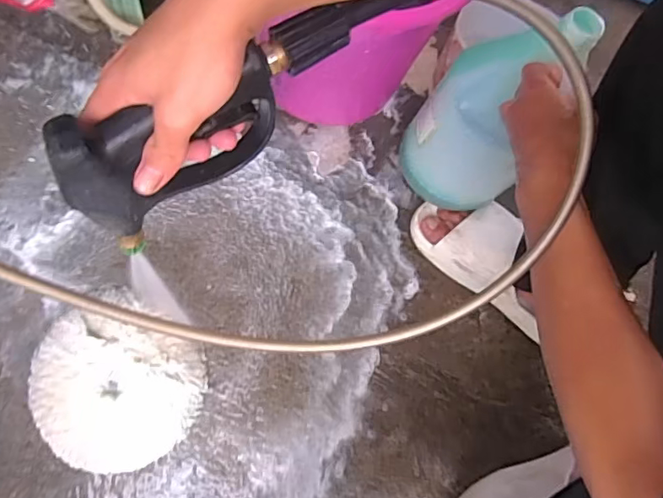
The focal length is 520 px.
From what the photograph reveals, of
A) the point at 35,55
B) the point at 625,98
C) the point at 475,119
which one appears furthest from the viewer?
the point at 35,55

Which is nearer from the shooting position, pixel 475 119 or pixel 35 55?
pixel 475 119

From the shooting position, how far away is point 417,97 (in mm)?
808

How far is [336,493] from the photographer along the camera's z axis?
685mm

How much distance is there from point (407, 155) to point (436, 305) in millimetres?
213

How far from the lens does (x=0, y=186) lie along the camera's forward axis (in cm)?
71.7

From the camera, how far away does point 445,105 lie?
0.585m

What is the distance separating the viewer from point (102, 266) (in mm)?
704

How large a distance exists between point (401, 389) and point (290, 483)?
7.29 inches

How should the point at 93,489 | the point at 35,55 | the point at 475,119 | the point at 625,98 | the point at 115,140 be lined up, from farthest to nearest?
the point at 35,55, the point at 93,489, the point at 475,119, the point at 625,98, the point at 115,140

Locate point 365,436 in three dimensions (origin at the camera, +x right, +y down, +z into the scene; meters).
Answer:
(0.041, 0.240, 0.699)

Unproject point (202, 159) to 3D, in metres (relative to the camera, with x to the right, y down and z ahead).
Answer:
(-0.085, -0.058, 0.332)

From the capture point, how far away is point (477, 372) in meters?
0.738

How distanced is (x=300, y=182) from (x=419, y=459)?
0.401m

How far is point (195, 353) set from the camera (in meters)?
0.678

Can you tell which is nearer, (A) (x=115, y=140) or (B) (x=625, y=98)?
(A) (x=115, y=140)

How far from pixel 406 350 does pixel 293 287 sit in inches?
6.82

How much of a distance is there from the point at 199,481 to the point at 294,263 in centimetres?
30.2

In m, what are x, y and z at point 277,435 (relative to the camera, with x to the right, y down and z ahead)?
(-0.072, 0.237, 0.688)

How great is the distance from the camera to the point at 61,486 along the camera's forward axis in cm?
65.8

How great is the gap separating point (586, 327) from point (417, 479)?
1.397 ft

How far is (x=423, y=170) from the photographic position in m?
0.653
